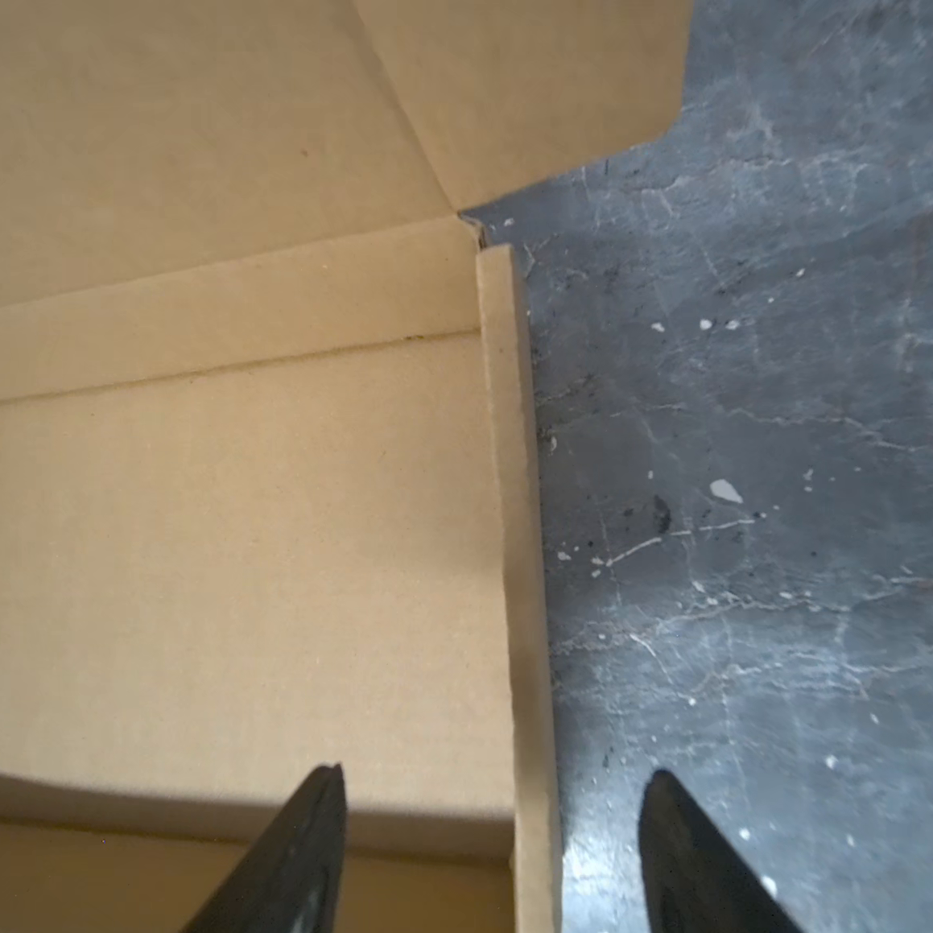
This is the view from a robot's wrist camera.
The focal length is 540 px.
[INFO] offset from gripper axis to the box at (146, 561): 12.8 cm left, 2.9 cm down
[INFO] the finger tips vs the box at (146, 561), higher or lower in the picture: lower
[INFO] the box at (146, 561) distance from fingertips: 17.2 cm
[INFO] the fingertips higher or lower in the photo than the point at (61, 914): higher
